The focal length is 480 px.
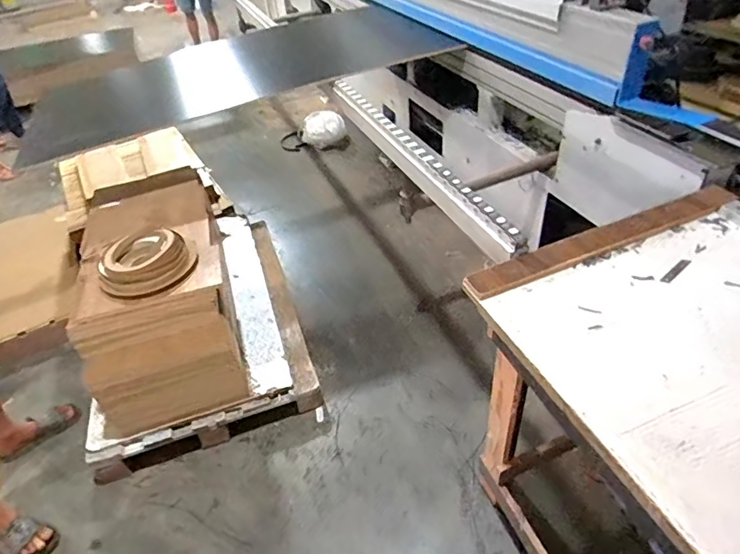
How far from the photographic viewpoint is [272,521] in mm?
1528

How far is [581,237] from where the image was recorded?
3.657 ft

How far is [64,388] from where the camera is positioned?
2269 millimetres

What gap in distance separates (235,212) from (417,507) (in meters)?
1.91

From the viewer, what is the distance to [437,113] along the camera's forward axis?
2680mm

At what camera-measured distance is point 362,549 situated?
4.857 feet

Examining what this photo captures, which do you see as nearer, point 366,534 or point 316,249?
point 366,534

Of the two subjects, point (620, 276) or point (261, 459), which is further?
point (261, 459)

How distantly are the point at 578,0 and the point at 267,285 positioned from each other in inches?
63.15

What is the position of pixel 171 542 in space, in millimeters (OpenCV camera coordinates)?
(-643, 860, 1550)

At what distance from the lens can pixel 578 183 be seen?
1.75 m

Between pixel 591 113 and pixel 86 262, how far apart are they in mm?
1805

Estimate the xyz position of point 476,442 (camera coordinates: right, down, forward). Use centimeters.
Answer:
(38.1, 59.4, 171.2)

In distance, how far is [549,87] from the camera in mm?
1764

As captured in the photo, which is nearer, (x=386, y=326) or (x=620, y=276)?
(x=620, y=276)

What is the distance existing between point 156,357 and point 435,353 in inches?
42.38

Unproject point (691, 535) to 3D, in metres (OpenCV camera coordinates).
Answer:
(0.436, 0.350, 0.647)

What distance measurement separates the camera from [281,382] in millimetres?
1785

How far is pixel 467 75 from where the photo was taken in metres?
2.28

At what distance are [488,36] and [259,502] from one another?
1.97 metres

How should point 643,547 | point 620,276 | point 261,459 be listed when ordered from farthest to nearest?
point 261,459 → point 643,547 → point 620,276

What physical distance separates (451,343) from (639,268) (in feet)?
3.51

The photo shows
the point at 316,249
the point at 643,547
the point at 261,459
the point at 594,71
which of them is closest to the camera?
the point at 643,547
